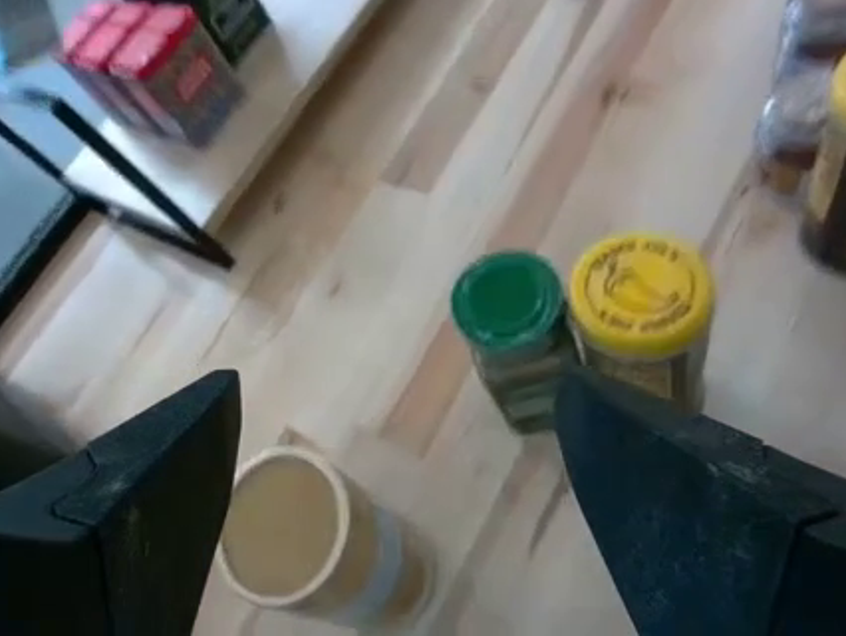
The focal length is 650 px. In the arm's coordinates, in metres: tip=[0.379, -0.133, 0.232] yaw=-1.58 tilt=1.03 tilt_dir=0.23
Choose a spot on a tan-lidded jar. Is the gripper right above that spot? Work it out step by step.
Tan-lidded jar: at (288, 525)
Going straight down, the gripper lands at: (556, 616)
Offset right in the picture ≈ -0.083 m
Offset up in the picture ≈ 0.022 m
Picture right, in the arm's axes = (cos(yaw), sin(yaw)) = (cos(-1.58), sin(-1.58)) = (-0.009, -1.000)
Picture up, in the arm's axes = (-sin(yaw), cos(yaw)) = (1.000, -0.009)
Move = offset right × picture right + offset up × picture up = -0.083 × (-0.009, -1.000) + 0.022 × (1.000, -0.009) = (0.023, 0.083) m
New position = tip + move = (0.379, -0.133) + (0.023, 0.083) = (0.402, -0.050) m
Distance to move = √(0.023² + 0.083²) = 0.086 m
Lined up (within 0.02 m)? 0.086 ≥ 0.02, so no
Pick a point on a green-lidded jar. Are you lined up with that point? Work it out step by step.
Green-lidded jar: at (509, 326)
Going straight down, the gripper lands at: (556, 616)
Offset right in the picture ≈ 0.012 m, ignoring height (the point only appears left of the landing spot because of the viewpoint)
Offset up in the picture ≈ 0.085 m
Picture right, in the arm's axes = (cos(yaw), sin(yaw)) = (cos(-1.58), sin(-1.58)) = (-0.009, -1.000)
Picture up, in the arm's axes = (-sin(yaw), cos(yaw)) = (1.000, -0.009)
Move = offset right × picture right + offset up × picture up = 0.012 × (-0.009, -1.000) + 0.085 × (1.000, -0.009) = (0.085, -0.013) m
New position = tip + move = (0.379, -0.133) + (0.085, -0.013) = (0.464, -0.146) m
Distance to move = √(0.085² + (-0.013)²) = 0.086 m
Lined up (within 0.02 m)? 0.086 ≥ 0.02, so no
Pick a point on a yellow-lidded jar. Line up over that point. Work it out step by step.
Yellow-lidded jar: at (642, 309)
Going straight down, the gripper lands at: (556, 616)
Offset right in the picture ≈ 0.059 m
Offset up in the picture ≈ 0.079 m
Picture right, in the arm's axes = (cos(yaw), sin(yaw)) = (cos(-1.58), sin(-1.58)) = (-0.009, -1.000)
Picture up, in the arm's axes = (-sin(yaw), cos(yaw)) = (1.000, -0.009)
Move = offset right × picture right + offset up × picture up = 0.059 × (-0.009, -1.000) + 0.079 × (1.000, -0.009) = (0.078, -0.060) m
New position = tip + move = (0.379, -0.133) + (0.078, -0.060) = (0.457, -0.193) m
Distance to move = √(0.078² + (-0.060)²) = 0.098 m
Lined up before the move (within 0.02 m)? 0.098 ≥ 0.02, so no
